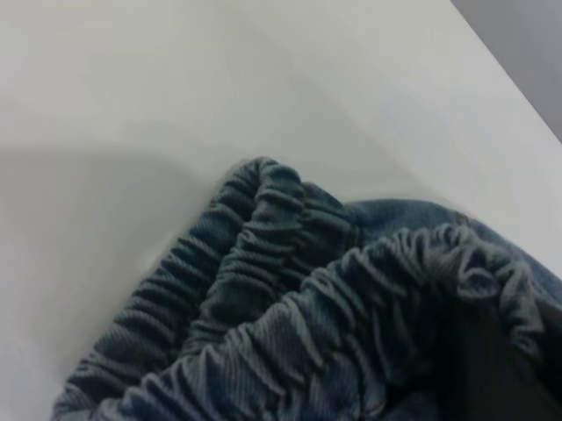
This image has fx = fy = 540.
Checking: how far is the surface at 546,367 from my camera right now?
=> 9.7 cm
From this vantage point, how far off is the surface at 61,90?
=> 15.8 cm
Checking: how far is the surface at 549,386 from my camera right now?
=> 9.3 cm
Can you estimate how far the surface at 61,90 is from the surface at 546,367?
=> 14.2 cm
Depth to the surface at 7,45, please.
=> 15.3 cm
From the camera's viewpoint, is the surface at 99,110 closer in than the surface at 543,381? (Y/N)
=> N
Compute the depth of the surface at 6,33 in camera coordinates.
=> 15.3 cm
